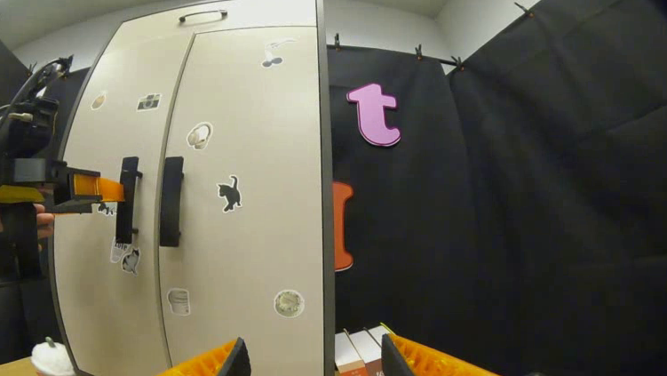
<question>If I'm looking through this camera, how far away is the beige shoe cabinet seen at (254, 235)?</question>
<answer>Roughly 405 millimetres</answer>
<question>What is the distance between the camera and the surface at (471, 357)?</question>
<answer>Roughly 736 millimetres</answer>
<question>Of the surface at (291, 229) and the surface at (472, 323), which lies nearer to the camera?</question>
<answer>The surface at (291, 229)</answer>
